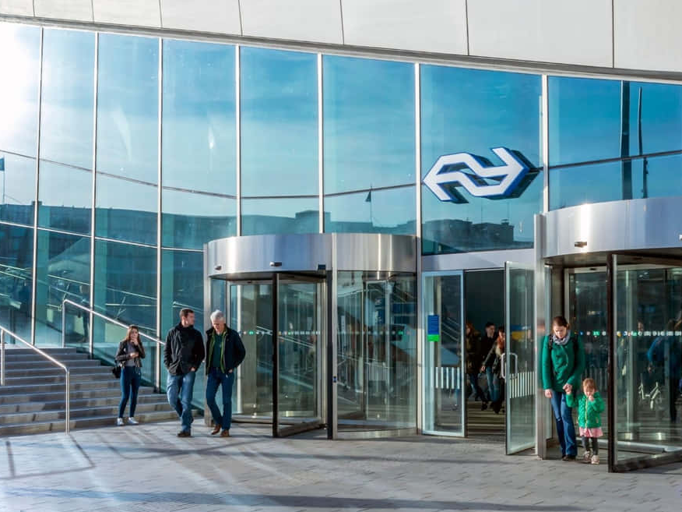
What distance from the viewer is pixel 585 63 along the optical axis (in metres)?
13.1

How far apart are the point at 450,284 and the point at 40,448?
5.94m

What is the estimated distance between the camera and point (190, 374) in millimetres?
13574

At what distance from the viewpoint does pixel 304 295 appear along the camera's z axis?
47.1 ft

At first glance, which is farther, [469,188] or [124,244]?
[124,244]

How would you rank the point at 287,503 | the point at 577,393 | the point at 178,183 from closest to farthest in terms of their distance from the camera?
the point at 287,503 → the point at 577,393 → the point at 178,183

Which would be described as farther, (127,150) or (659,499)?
(127,150)

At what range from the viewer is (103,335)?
18577 mm

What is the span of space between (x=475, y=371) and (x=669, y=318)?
4051mm

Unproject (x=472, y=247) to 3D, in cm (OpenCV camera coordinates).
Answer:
(176, -11, 1424)

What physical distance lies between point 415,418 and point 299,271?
8.31 feet

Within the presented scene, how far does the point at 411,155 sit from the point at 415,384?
10.7ft

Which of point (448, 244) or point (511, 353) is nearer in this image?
point (511, 353)

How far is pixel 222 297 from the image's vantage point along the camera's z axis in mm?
15172

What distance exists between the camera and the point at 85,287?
1921cm

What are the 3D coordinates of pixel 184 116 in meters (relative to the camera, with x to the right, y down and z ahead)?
(-2.74, -2.43, 17.78)

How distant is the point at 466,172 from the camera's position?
14.4 metres

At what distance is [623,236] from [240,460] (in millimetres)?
4596

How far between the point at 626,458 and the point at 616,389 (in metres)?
0.71

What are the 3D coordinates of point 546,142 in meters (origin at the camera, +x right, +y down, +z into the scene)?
(2.65, -1.48, 13.79)

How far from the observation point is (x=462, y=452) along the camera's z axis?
12.1 meters

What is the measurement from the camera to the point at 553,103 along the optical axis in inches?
540

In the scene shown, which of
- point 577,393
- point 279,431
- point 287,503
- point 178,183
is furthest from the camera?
point 178,183
